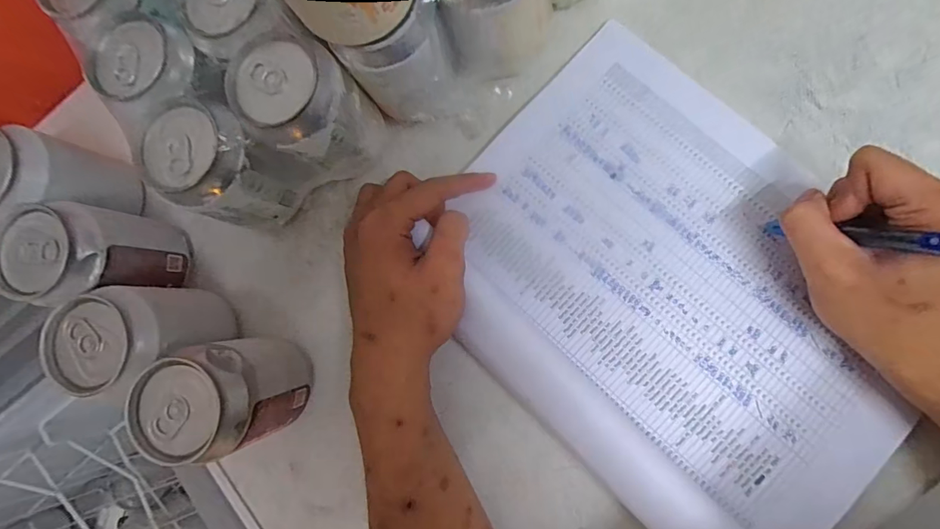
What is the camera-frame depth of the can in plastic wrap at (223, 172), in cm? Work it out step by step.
Edges: (149, 121), (290, 219)
Real size across the line of sight ≈ 11.3 cm
Size in the image = √((290 - 149)² + (219 - 121)²) = 172 px
Focal length ≈ 460 px
Depth = focal length · real size / size in the image = 460 · 11.3 / 172 = 30.2 cm
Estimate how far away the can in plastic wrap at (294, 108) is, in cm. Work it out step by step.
Edges: (252, 40), (357, 161)
Real size across the line of sight ≈ 10.2 cm
Size in the image = √((357 - 252)² + (161 - 40)²) = 160 px
Depth = focal length · real size / size in the image = 460 · 10.2 / 160 = 29.3 cm
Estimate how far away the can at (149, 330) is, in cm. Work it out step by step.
Edges: (44, 370), (222, 297)
Real size across the line of sight ≈ 12.7 cm
Size in the image = √((222 - 44)² + (370 - 297)²) = 192 px
Depth = focal length · real size / size in the image = 460 · 12.7 / 192 = 30.4 cm
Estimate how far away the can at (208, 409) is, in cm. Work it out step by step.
Edges: (131, 438), (306, 353)
Real size across the line of sight ≈ 12.2 cm
Size in the image = √((306 - 131)² + (438 - 353)²) = 195 px
Depth = focal length · real size / size in the image = 460 · 12.2 / 195 = 28.8 cm
